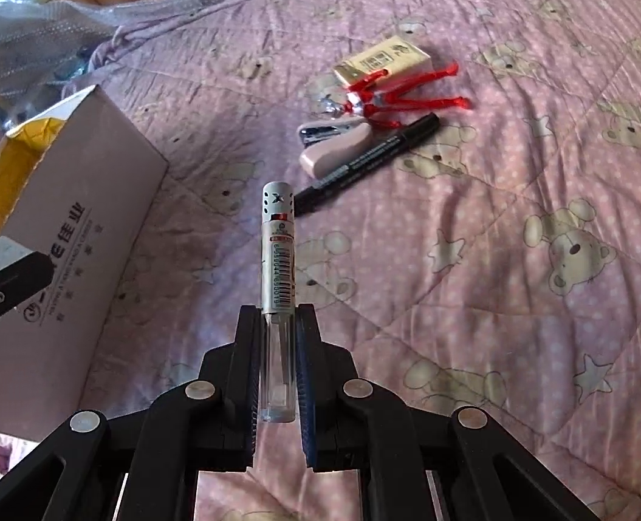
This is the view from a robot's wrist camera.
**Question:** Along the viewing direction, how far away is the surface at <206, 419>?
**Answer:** 7.0 centimetres

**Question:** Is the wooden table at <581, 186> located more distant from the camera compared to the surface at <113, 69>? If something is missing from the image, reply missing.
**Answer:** missing

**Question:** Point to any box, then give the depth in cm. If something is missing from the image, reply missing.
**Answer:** <76, 254>, 26.1 centimetres

